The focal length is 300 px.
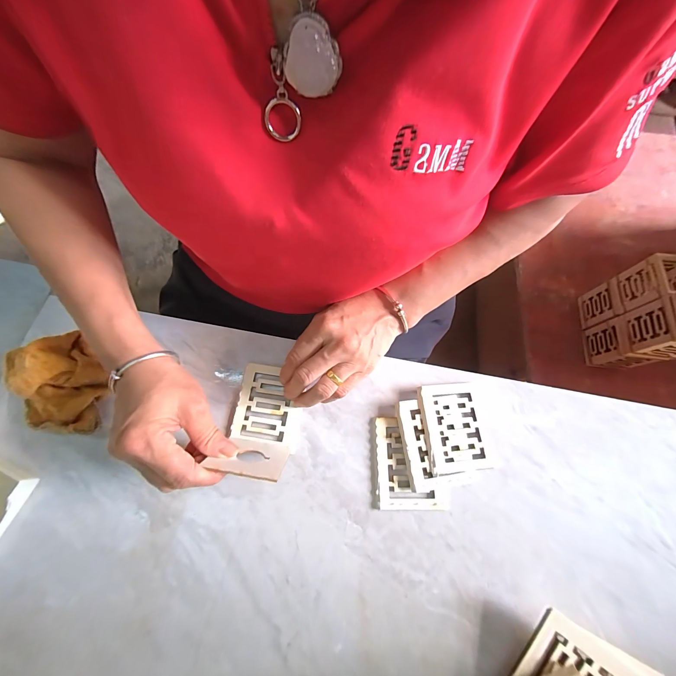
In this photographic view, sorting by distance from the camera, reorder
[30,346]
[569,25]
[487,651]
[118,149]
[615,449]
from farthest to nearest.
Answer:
1. [615,449]
2. [30,346]
3. [487,651]
4. [118,149]
5. [569,25]

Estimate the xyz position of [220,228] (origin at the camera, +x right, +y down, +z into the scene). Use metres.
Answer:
(-0.079, -0.074, 0.202)

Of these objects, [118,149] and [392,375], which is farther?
[392,375]

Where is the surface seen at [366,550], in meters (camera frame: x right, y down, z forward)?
(0.025, 0.188, 0.263)

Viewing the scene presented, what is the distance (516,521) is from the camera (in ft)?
0.89

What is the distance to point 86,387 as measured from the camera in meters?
0.28

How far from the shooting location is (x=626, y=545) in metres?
0.26

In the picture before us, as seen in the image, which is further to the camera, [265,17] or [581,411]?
[581,411]

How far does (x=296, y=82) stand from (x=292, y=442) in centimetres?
27.2

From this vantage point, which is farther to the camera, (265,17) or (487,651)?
(487,651)

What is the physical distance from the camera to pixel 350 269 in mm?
223

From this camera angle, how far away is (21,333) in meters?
0.33

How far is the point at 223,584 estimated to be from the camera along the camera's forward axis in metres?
0.26

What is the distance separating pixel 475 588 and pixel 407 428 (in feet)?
0.46

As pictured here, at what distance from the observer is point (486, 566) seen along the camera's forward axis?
10.24 inches

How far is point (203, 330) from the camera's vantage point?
32.6 centimetres

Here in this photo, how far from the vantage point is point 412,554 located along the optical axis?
26.2 cm

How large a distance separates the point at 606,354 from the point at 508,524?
0.42 metres

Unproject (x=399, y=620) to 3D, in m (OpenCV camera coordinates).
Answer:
(0.051, 0.234, 0.247)

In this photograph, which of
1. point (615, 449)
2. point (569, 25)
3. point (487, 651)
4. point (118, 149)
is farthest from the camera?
point (615, 449)

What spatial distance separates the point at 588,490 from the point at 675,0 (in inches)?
13.36

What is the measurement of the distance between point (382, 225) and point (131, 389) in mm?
218

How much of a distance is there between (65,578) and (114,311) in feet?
0.77
